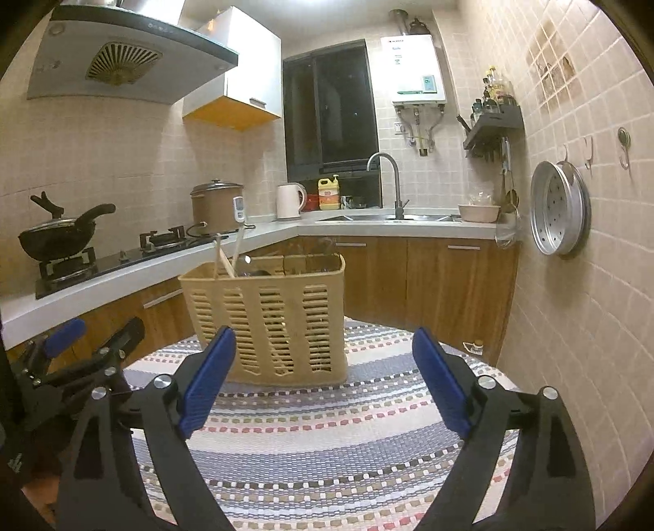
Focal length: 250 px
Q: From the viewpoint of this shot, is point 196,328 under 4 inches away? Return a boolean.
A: False
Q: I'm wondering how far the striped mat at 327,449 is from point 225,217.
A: It comes to 42 inches.
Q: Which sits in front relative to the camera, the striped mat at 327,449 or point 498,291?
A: the striped mat at 327,449
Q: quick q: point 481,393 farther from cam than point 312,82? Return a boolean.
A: False
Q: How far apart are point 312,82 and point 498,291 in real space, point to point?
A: Approximately 73 inches.
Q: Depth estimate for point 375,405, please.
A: I'd say 10 inches.
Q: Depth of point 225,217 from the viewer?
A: I'd estimate 42 inches.
